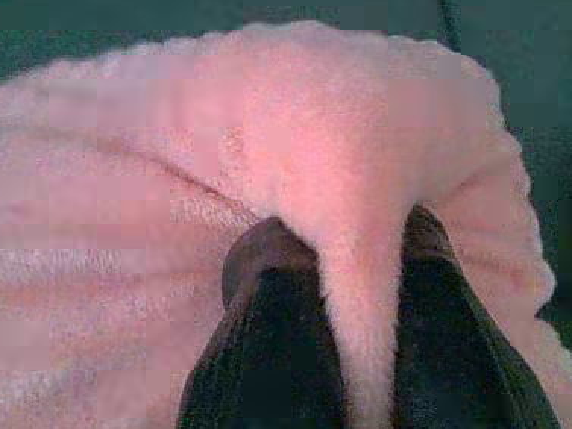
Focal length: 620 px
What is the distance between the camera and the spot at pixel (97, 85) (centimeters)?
14 centimeters

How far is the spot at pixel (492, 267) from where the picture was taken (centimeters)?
12 centimeters

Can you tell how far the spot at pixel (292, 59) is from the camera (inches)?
4 inches

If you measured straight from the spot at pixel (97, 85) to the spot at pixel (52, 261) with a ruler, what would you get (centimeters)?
5 centimeters

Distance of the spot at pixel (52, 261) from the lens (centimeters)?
11 centimeters

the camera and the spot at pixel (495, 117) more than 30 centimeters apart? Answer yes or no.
No

